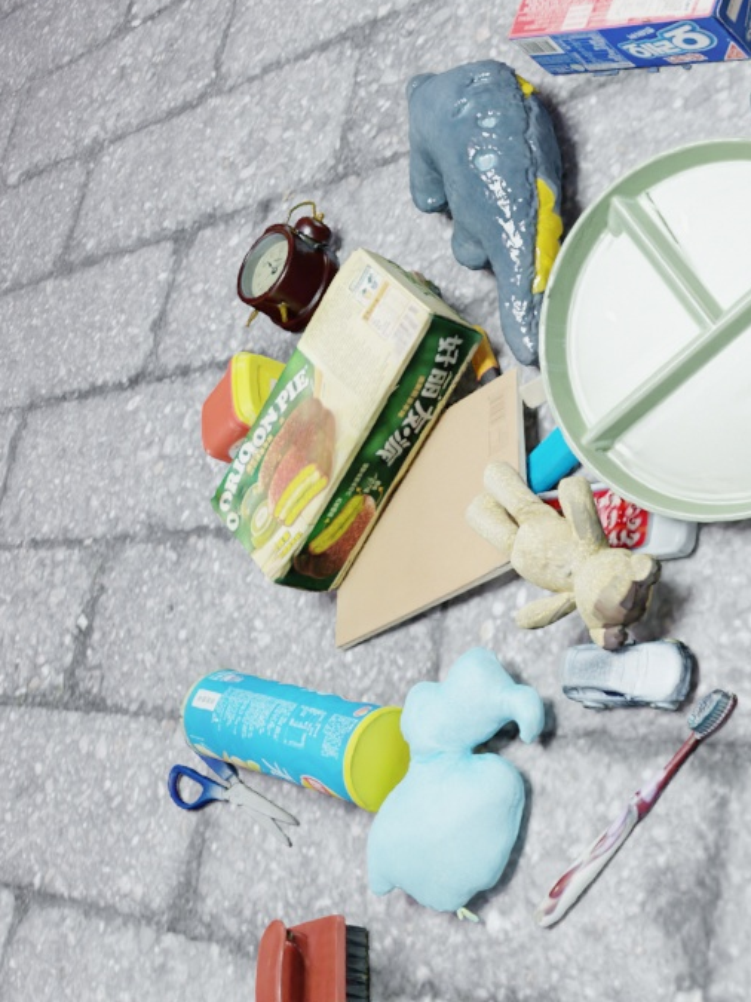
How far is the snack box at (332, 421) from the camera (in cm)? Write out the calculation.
Edges: (427, 282), (263, 572)
Physical span parallel to the image plane ≈ 25.2 cm
Span in the image = √((427 − 263)² + (572 − 282)²) = 333 px
Focal length ≈ 1360 px
Depth = focal length × physical span / span in the image = 1360 × 25.2 / 333 = 102.9 cm
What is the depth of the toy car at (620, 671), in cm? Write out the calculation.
Edges: (561, 675), (694, 675)
Physical span parallel to the image plane ≈ 8.1 cm
Span in the image = 694 − 561 = 133 px
Depth = focal length × physical span / span in the image = 1360 × 8.1 / 133 = 82.8 cm
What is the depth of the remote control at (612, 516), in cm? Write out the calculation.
Edges: (542, 493), (691, 555)
Physical span parallel to the image plane ≈ 10.4 cm
Span in the image = √((691 − 542)² + (555 − 493)²) = 161 px
Depth = focal length × physical span / span in the image = 1360 × 10.4 / 161 = 87.9 cm
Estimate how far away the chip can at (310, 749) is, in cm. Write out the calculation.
Edges: (182, 715), (409, 765)
Physical span parallel to the image plane ≈ 16.7 cm
Span in the image = √((409 − 182)² + (765 − 715)²) = 232 px
Depth = focal length × physical span / span in the image = 1360 × 16.7 / 232 = 97.9 cm
